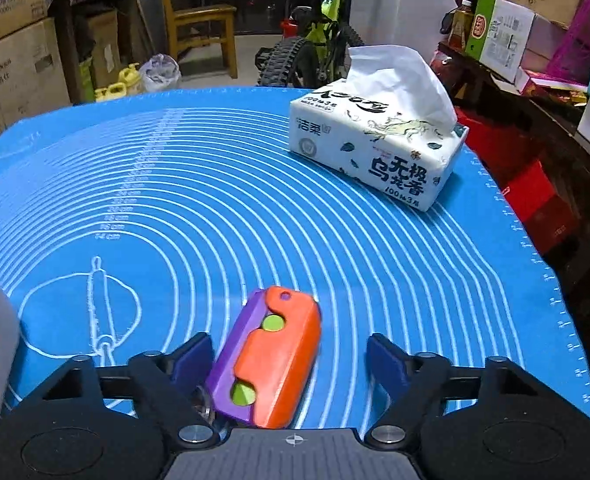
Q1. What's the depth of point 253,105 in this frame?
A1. 37.1 cm

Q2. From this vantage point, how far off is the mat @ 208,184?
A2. 25.9 cm

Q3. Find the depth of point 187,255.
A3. 20.5 cm

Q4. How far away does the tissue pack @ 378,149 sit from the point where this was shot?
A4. 23.4 cm

